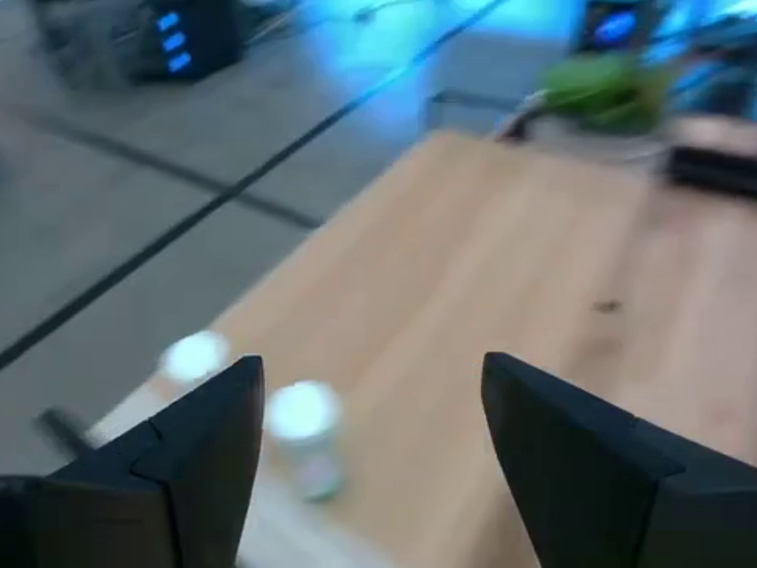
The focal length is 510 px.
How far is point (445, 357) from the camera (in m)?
0.291
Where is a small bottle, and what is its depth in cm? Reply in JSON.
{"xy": [305, 409], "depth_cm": 20.6}
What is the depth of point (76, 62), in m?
3.132
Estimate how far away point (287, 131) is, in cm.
245.7
